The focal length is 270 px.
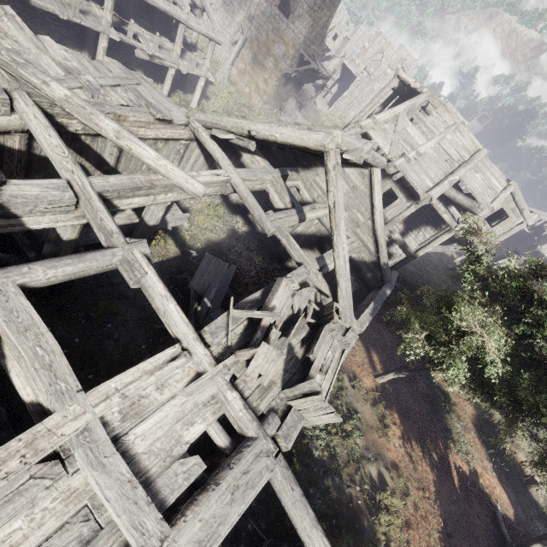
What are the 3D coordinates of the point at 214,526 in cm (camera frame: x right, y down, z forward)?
(-85, 369, 399)

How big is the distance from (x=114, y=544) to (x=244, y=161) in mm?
11220

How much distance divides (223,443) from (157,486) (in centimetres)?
119

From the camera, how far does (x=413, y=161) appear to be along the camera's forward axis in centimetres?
1363

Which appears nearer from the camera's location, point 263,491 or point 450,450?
point 263,491

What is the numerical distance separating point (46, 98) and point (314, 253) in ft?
35.8

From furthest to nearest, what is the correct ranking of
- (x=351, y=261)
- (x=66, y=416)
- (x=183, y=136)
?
(x=351, y=261) > (x=183, y=136) > (x=66, y=416)

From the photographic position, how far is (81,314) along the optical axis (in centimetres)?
834

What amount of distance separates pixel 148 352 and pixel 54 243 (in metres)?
4.04

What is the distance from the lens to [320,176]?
1241 centimetres

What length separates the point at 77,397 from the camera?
3861mm

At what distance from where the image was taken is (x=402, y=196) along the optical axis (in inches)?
550

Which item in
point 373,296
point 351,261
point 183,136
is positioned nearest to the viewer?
point 183,136

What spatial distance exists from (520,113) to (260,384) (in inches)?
3630

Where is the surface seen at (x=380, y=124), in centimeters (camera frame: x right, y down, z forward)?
(541, -752, 1380)

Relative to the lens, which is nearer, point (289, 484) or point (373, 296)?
point (289, 484)

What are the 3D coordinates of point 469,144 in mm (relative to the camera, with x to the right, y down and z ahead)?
(11016, -7224, 15359)

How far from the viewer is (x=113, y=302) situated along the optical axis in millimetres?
9078

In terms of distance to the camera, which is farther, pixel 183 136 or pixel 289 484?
pixel 183 136

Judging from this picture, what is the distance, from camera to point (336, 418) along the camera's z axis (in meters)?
5.47

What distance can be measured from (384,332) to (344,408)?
6.87 metres

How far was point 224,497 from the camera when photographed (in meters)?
4.24

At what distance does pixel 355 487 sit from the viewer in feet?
27.0
